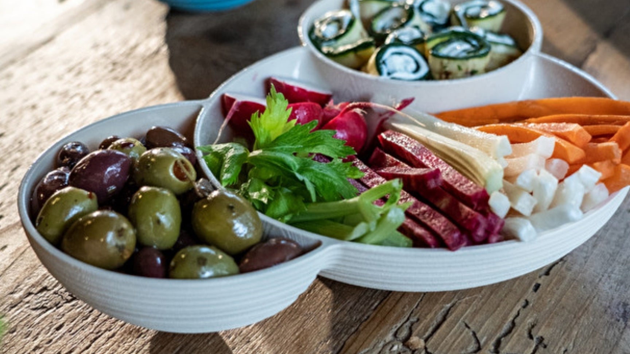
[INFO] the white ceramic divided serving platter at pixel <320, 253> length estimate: 26.4 centimeters
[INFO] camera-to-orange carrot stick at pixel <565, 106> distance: 64.2 centimeters
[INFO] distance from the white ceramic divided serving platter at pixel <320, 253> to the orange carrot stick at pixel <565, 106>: 18.2 centimeters
